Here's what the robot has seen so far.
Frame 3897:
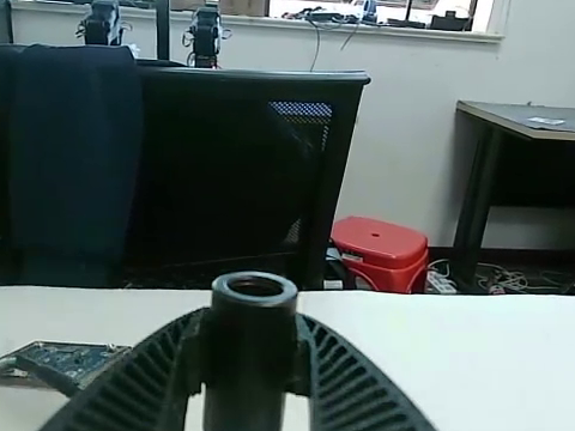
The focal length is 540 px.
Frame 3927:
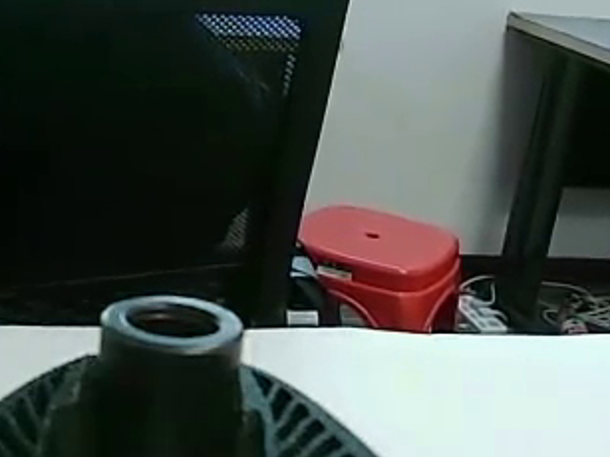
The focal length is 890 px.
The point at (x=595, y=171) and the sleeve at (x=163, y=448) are 8.4 feet apart.
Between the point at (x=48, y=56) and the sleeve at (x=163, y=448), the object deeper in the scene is the point at (x=48, y=56).
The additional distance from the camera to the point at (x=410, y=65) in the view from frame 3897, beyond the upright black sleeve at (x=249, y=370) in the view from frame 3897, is 7.9 feet.
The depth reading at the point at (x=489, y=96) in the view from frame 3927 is 8.7 feet.
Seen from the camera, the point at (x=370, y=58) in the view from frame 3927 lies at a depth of 8.5 feet.
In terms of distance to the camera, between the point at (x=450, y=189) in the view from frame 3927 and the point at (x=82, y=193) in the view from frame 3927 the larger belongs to the point at (x=450, y=189) in the view from frame 3927.
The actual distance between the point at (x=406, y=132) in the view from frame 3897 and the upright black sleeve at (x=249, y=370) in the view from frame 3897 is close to 8.4 feet.
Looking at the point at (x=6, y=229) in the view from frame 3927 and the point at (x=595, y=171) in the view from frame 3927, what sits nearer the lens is the point at (x=6, y=229) in the view from frame 3927.
